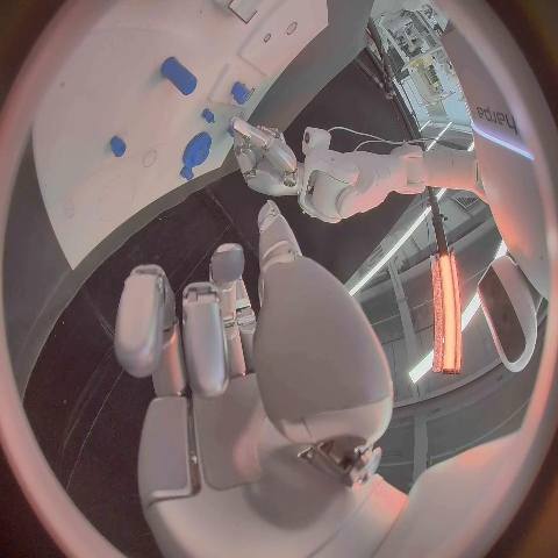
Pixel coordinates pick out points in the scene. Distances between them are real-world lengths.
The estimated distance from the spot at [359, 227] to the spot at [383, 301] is 81.5 in.
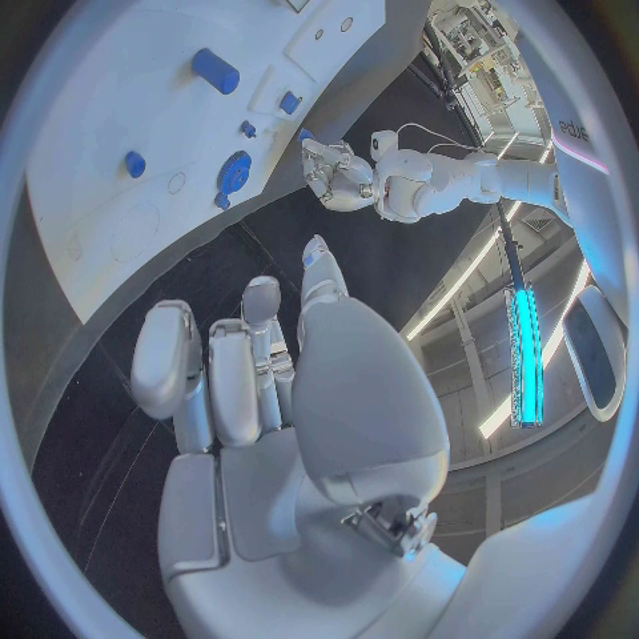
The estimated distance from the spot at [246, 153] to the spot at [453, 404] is 129.2 in.
